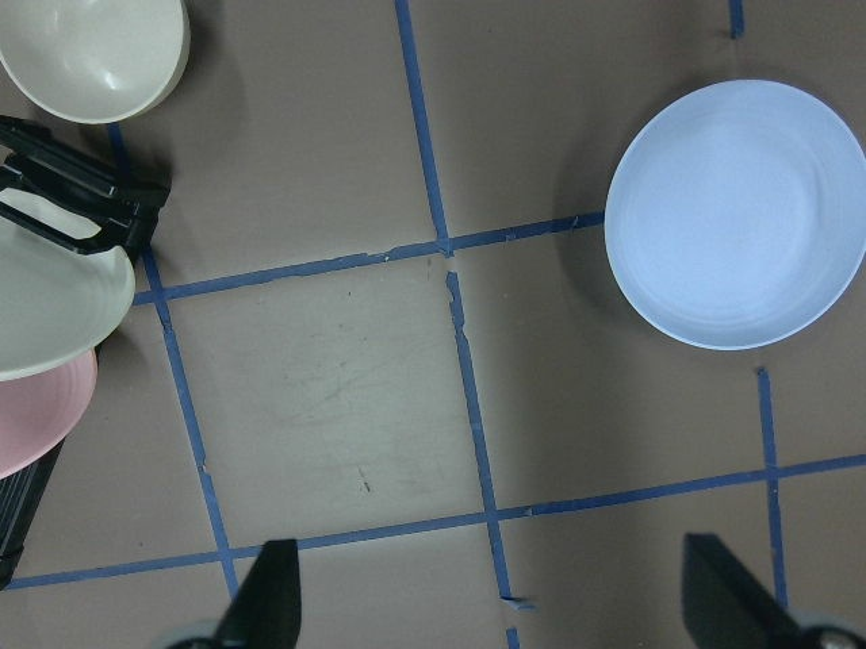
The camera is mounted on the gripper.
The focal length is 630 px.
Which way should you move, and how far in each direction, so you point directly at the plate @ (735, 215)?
22.0 centimeters right and 10.9 centimeters up
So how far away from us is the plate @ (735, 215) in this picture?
48.7 centimeters
